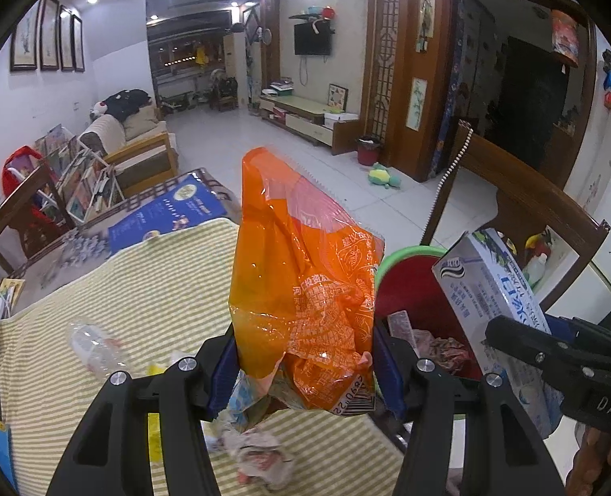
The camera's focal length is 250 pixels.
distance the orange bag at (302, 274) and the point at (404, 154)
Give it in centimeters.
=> 236.7 centimeters.
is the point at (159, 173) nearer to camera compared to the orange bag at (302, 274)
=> Nope.
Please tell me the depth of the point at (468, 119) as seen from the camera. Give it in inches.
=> 78.2 inches.
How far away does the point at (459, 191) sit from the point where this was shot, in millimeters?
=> 2038 millimeters.
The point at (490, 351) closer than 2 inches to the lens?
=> Nope.
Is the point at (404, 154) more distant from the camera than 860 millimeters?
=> Yep.
